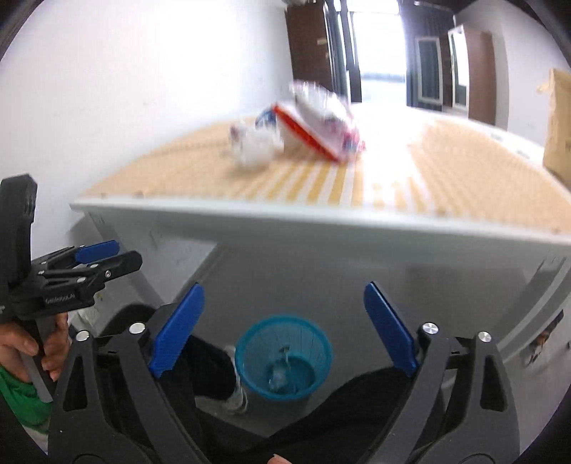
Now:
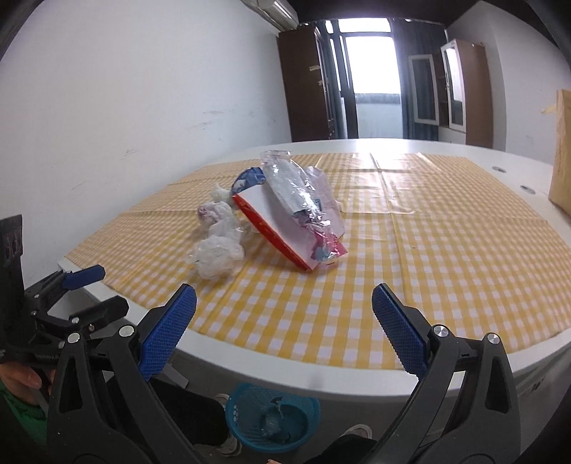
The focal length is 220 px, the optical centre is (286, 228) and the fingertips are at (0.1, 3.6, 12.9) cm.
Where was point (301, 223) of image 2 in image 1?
[331, 128]
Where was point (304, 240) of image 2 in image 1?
[334, 140]
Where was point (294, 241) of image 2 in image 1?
[326, 140]
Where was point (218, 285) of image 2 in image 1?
[255, 176]
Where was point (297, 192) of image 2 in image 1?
[327, 106]
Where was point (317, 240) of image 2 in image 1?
[345, 139]
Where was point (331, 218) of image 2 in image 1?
[355, 126]
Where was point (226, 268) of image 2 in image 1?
[267, 158]
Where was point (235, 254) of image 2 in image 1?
[277, 143]
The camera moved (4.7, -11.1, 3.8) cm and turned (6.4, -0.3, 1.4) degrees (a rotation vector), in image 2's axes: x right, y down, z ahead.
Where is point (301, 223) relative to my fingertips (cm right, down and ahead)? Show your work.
Match in image 1: (331, 128)
Lens distortion: too large to triangulate
Depth ≈ 27.4 cm
Right of the camera = (x - centre x) · depth / focal length = (301 - 286) · 27.4 / 220 = 1.9 cm
Down from the camera = (y - centre y) · depth / focal length = (223 - 228) · 27.4 / 220 = -0.6 cm
From the fingertips = (right, down, depth) - fingertips = (1.9, -0.6, 27.4) - (0.1, 3.6, 12.9) = (1.8, -4.2, 14.5) cm
Would closing now pinch that exact spot? no
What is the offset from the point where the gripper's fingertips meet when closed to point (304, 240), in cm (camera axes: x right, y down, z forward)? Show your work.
Match in image 1: (334, 140)
Lens distortion: too large to triangulate
Depth ≈ 27.8 cm
Right of the camera = (x - centre x) · depth / focal length = (304 - 286) · 27.8 / 220 = 2.3 cm
Down from the camera = (y - centre y) · depth / focal length = (240 - 228) · 27.8 / 220 = 1.5 cm
From the fingertips = (right, down, depth) - fingertips = (2.3, 1.5, 27.8) - (0.1, 3.6, 12.9) = (2.2, -2.1, 14.9) cm
Would closing now pinch that exact spot? no
